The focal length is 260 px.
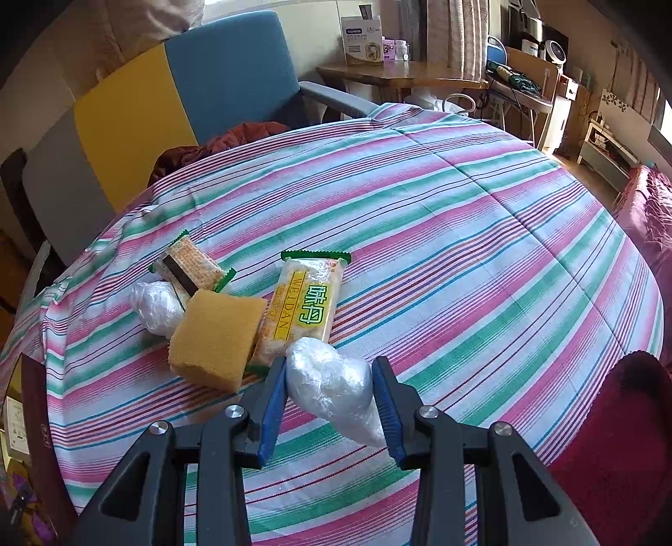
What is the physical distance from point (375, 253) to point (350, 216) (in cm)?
5.8

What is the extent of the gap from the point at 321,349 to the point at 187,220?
28.1 cm

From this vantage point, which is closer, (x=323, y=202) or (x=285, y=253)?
(x=285, y=253)

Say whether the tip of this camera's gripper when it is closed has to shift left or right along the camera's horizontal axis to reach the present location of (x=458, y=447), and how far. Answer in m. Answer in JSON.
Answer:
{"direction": "right", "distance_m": 0.036}

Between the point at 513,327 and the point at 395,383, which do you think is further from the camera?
the point at 513,327

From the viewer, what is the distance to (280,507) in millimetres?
123

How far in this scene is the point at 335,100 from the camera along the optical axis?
0.523m

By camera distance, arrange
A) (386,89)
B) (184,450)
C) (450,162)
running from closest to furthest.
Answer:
1. (184,450)
2. (450,162)
3. (386,89)

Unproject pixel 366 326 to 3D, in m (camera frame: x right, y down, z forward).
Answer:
(0.027, 0.025, 0.191)

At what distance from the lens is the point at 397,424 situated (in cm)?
7.7

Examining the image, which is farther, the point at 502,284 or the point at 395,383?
the point at 502,284

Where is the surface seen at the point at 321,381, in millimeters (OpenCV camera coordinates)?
(-4, 38, 107)

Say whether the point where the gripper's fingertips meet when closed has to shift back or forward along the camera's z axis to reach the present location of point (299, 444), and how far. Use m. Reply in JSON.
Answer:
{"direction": "forward", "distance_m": 0.019}

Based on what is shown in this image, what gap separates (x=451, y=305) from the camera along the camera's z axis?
0.188 meters

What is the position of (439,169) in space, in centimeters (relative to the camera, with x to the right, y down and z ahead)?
(14.5, -16.4, 29.1)

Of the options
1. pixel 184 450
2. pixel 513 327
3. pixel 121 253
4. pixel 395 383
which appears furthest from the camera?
pixel 121 253

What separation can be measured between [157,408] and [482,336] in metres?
0.270

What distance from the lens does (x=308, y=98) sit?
702mm

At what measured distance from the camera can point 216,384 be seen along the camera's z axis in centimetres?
15.7

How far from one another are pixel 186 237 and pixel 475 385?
304 mm

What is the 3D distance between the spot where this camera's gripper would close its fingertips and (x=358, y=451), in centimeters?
6.7

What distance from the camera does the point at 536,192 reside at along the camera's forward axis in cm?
25.4

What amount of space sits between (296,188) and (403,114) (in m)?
0.325

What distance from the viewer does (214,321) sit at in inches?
6.50

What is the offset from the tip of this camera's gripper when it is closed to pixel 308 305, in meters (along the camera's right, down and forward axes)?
(-0.016, -0.028, 0.053)

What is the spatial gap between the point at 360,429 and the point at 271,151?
1.269 feet

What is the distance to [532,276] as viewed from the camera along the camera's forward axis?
0.631 feet
